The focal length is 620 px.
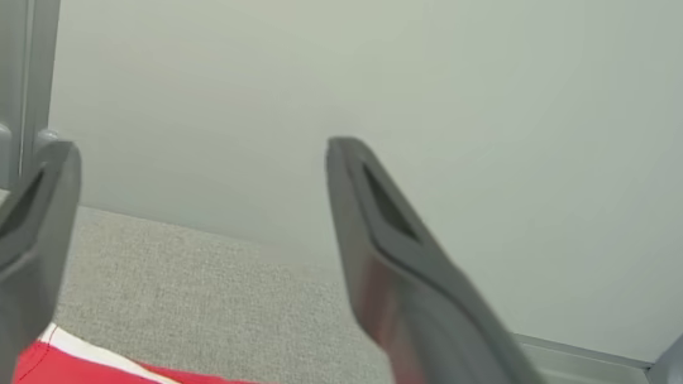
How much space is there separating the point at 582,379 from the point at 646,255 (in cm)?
21.3

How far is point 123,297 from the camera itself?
439 mm

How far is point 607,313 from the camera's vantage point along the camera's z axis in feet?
3.346

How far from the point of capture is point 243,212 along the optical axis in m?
0.849

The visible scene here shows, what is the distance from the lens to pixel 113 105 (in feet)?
2.400

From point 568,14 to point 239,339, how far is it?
515 millimetres

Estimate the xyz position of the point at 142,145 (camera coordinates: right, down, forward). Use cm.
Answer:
(-24.8, -5.5, 77.0)

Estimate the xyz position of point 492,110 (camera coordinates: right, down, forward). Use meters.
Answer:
(0.172, -0.098, 0.798)

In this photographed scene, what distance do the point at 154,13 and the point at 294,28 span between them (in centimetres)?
15.8

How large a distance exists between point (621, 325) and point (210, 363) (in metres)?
0.770

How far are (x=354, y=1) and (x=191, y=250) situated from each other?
1.121ft

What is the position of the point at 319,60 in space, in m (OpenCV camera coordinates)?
(-0.024, -0.151, 0.731)

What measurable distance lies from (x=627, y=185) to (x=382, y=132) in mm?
314

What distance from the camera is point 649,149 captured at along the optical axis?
857mm

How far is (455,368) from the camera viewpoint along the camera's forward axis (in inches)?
2.96

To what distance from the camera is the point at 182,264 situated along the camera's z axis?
1.630ft

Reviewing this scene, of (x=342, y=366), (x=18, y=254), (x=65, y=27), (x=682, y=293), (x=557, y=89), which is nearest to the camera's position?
(x=18, y=254)

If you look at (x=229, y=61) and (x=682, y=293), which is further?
(x=682, y=293)

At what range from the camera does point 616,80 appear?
79.3cm

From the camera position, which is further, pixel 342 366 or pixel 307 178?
pixel 307 178

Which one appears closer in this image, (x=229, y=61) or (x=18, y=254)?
(x=18, y=254)

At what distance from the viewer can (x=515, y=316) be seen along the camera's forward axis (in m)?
1.003

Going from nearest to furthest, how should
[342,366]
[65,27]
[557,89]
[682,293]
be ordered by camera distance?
[342,366], [65,27], [557,89], [682,293]
